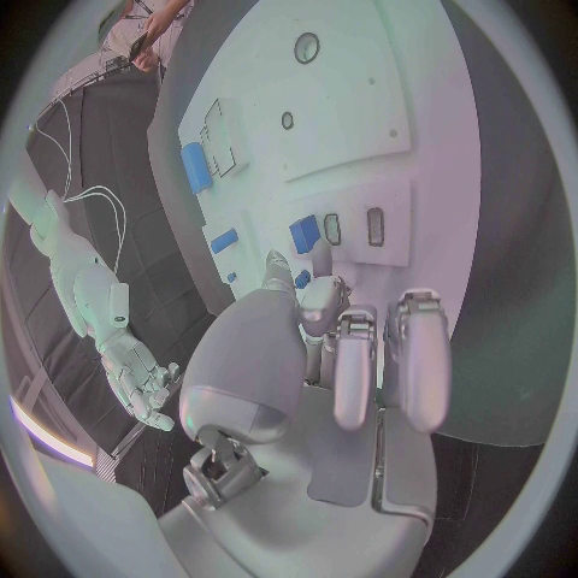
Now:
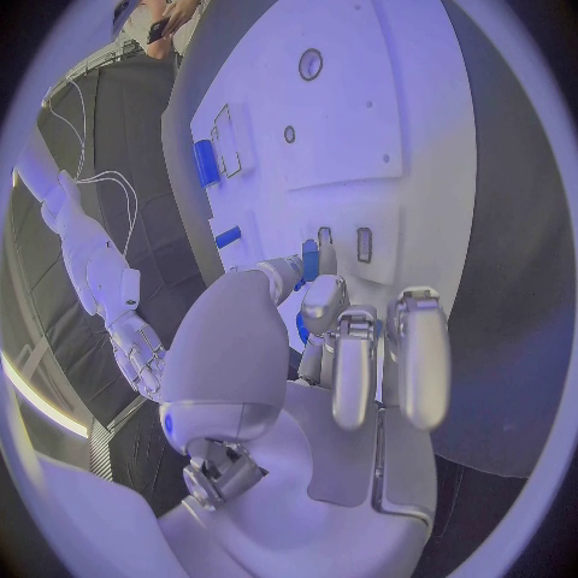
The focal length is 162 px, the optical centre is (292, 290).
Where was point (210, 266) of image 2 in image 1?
[205, 278]
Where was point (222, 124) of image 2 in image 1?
[212, 122]
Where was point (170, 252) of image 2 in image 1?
[163, 268]
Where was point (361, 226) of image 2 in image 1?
[372, 207]
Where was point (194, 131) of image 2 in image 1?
[182, 136]
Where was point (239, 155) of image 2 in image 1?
[232, 151]
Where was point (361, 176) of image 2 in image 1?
[368, 154]
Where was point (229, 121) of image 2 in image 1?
[220, 116]
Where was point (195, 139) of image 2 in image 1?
[184, 143]
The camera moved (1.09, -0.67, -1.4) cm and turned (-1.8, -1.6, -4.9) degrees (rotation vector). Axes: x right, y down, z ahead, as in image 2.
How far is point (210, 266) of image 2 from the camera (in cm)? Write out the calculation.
Same point in image 1: (205, 278)
Lens distortion: too large to triangulate
Depth ≈ 48.4 cm
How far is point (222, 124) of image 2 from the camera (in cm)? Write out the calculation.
Same point in image 1: (212, 122)
Lens distortion: too large to triangulate
Depth ≈ 14.8 cm
